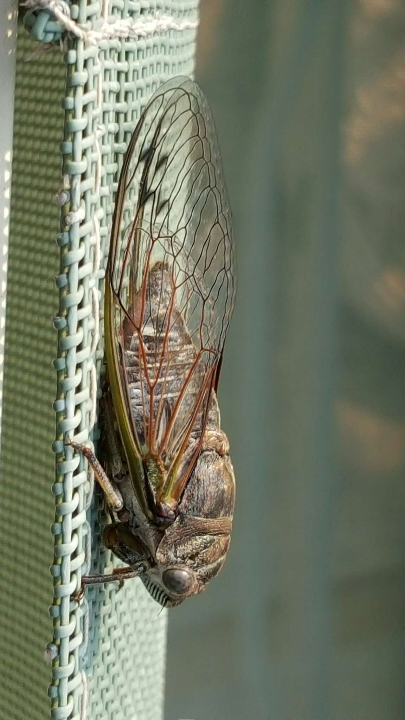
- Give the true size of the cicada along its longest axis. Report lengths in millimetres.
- 50 mm.
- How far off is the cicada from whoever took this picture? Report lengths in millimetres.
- 127 mm.
